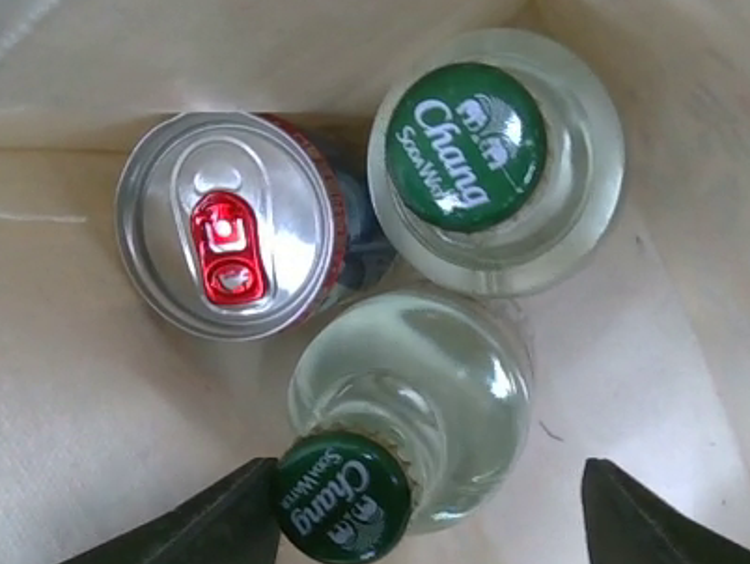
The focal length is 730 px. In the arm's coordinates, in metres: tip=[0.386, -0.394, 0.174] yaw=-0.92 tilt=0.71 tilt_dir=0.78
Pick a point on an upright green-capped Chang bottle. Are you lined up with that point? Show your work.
Upright green-capped Chang bottle: at (486, 148)
Going straight down, the gripper lands at: (430, 472)
Offset right in the image ≈ 0.012 m
Offset up in the image ≈ 0.061 m
Image right, in the arm's axes = (cos(yaw), sin(yaw)) = (cos(-0.92), sin(-0.92)) = (0.606, -0.796)
Image up, in the arm's axes = (-sin(yaw), cos(yaw)) = (0.796, 0.606)
Move = offset right × image right + offset up × image up = 0.012 × (0.606, -0.796) + 0.061 × (0.796, 0.606) = (0.056, 0.027) m
New position = tip + move = (0.386, -0.394) + (0.056, 0.027) = (0.442, -0.367) m
Distance to move = √(0.056² + 0.027²) = 0.062 m
Lined up (within 0.02 m)? 0.062 ≥ 0.02, so no
